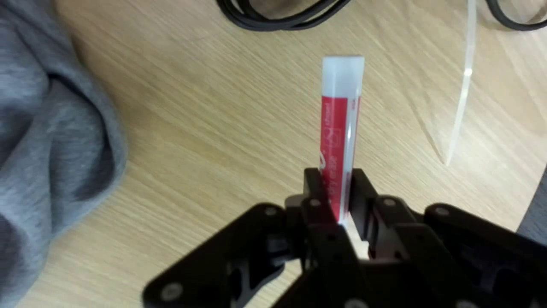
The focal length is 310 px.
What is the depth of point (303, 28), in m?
0.22
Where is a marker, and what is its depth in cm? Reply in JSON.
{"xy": [340, 115], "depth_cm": 14.2}
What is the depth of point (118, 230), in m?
0.26
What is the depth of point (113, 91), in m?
0.22
